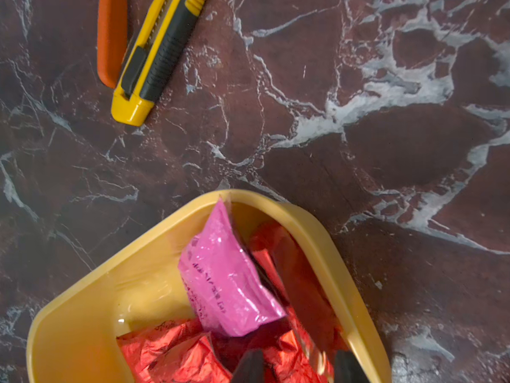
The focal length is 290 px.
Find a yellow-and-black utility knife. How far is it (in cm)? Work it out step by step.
Pixel: (155, 49)
Endpoints: (143, 24), (185, 45)
Size in the image = sqrt((185 - 143)^2 + (45 - 24)^2) = 47 px
Physical size ≈ 3.2 cm
Distance = focal length * physical size / size in the image = 290 * 3.2 / 47 = 19.7 cm
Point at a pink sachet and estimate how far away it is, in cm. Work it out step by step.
Pixel: (234, 304)
Endpoints: (197, 235), (251, 331)
Size in the image = sqrt((251 - 197)^2 + (331 - 235)^2) = 110 px
Physical size ≈ 4.8 cm
Distance = focal length * physical size / size in the image = 290 * 4.8 / 110 = 12.7 cm
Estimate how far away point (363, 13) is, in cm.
16.9
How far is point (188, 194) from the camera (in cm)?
22.6
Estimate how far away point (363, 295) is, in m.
0.181
